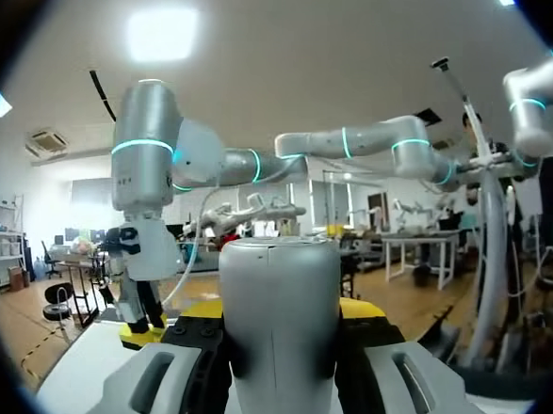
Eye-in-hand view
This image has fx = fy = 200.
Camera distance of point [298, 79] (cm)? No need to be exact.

196 cm

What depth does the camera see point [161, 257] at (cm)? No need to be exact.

21 cm

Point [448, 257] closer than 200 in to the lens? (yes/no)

yes

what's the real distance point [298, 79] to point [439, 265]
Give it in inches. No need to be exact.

140 in

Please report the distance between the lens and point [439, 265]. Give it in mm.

2429 mm

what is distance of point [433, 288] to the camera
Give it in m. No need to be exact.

1.98 m

